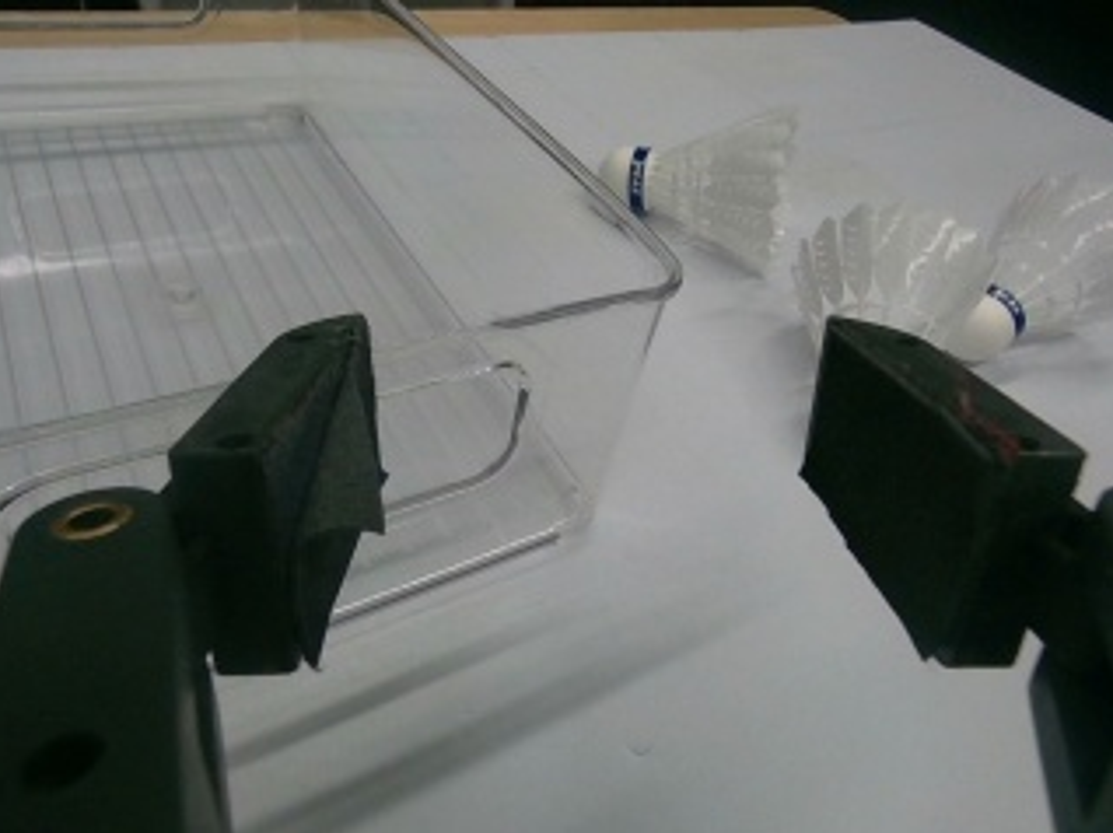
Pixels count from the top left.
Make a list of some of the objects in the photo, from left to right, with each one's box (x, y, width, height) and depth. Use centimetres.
white shuttlecock: [598, 108, 200, 165], 28.2 cm
white shuttlecock: [794, 203, 196, 147], 23.2 cm

